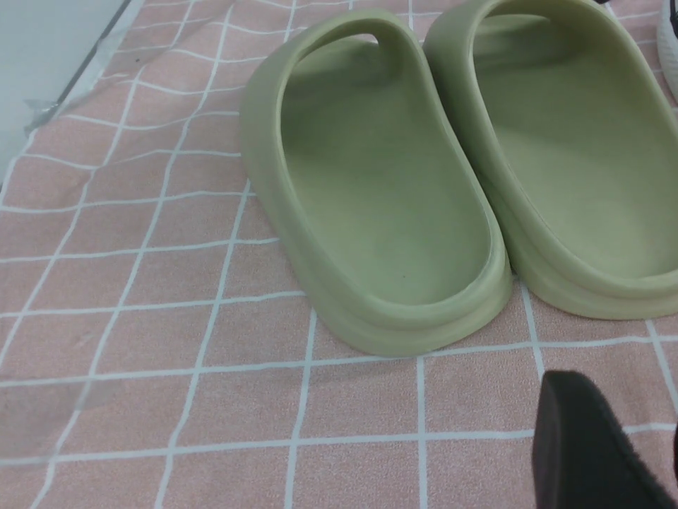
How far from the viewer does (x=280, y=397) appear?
0.872 feet

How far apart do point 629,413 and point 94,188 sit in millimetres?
318

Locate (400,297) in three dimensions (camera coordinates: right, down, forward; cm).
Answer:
(2.6, 1.8, 26.4)

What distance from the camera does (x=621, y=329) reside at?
0.839ft

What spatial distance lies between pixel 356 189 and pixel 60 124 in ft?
0.73

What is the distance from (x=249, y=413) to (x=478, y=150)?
0.16 metres

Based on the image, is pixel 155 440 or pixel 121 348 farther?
pixel 121 348

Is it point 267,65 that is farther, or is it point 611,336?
point 267,65

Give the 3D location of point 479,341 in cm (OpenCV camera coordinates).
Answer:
(5.9, 3.6, 26.4)

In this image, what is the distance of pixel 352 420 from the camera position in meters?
0.25

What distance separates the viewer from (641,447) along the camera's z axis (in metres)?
0.22

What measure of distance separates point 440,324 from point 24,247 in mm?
245

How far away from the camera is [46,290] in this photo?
0.34m

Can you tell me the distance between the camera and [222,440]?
25.7cm

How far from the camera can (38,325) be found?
1.059 ft

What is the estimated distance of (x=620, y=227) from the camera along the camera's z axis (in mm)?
272

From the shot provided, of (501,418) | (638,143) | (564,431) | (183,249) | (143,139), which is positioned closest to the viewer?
(564,431)

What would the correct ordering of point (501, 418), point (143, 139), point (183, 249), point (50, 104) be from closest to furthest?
point (501, 418), point (183, 249), point (143, 139), point (50, 104)

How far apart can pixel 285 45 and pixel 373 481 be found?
218mm

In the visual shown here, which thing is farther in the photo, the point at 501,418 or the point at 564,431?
the point at 501,418

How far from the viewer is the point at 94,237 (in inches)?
14.27

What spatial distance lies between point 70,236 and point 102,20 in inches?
13.39

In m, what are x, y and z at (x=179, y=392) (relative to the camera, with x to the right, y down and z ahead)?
(-0.068, 0.059, 0.278)
